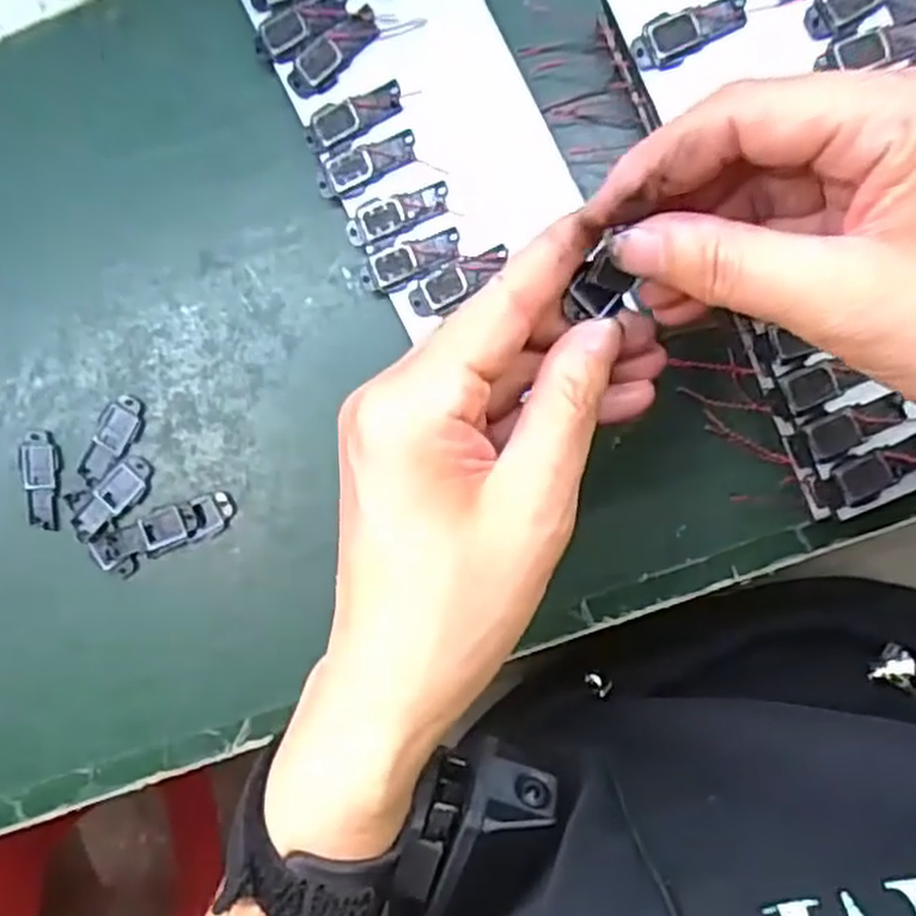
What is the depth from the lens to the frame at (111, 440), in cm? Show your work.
Edges: (133, 395), (91, 486)
Real size parallel to the image plane ~ 4.0 cm
Apparent size = sqrt((133 - 91)**2 + (486 - 395)**2) = 100 px
Focal length ~ 830 px
Depth = focal length * real size / apparent size = 830 * 4.0 / 100 = 33.2 cm
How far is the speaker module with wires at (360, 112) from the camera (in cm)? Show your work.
Edges: (307, 138), (400, 91)
Real size parallel to the image plane ~ 3.9 cm
Apparent size = sqrt((400 - 307)**2 + (138 - 91)**2) = 104 px
Depth = focal length * real size / apparent size = 830 * 3.9 / 104 = 31.1 cm
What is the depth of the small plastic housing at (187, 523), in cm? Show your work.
Edges: (142, 537), (236, 506)
Real size parallel to the image plane ~ 4.0 cm
Apparent size = sqrt((236 - 142)**2 + (537 - 506)**2) = 99 px
Depth = focal length * real size / apparent size = 830 * 4.0 / 99 = 33.5 cm
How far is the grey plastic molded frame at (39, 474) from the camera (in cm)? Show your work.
Edges: (43, 430), (43, 529)
Real size parallel to the image plane ~ 4.0 cm
Apparent size = 529 - 430 = 99 px
Depth = focal length * real size / apparent size = 830 * 4.0 / 99 = 33.5 cm
